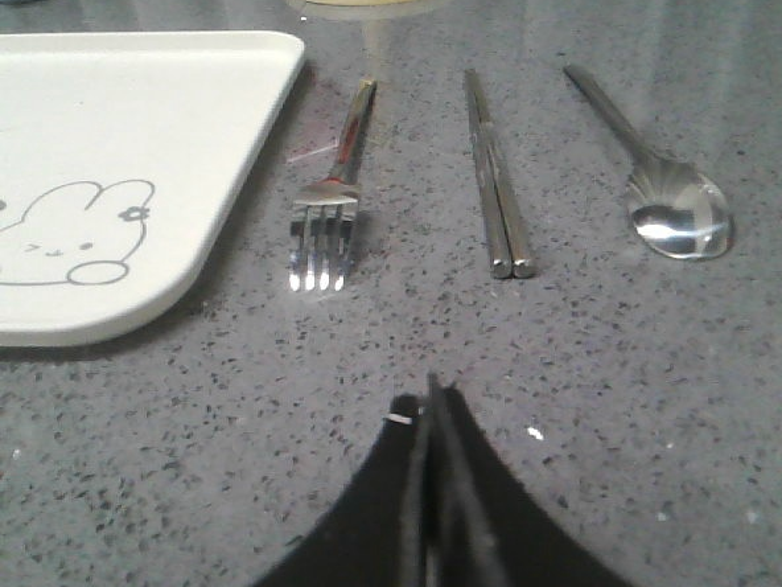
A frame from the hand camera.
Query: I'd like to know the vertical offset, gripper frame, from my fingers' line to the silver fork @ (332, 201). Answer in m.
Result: Up 0.011 m.
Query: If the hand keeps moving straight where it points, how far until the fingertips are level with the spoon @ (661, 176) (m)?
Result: 0.154 m.
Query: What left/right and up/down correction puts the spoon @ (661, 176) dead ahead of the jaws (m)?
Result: Right 0.090 m and up 0.014 m.
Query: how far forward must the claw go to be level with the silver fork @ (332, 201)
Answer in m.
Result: 0.127 m.
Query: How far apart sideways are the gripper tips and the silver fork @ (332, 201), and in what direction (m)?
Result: Left 0.035 m.
